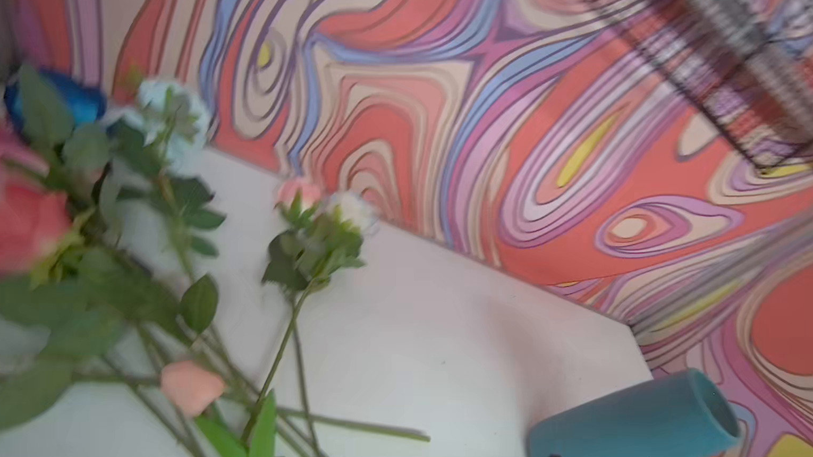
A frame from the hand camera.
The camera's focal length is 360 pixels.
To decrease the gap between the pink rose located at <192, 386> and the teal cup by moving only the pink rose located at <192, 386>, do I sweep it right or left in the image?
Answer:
right
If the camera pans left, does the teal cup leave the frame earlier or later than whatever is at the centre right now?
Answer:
earlier
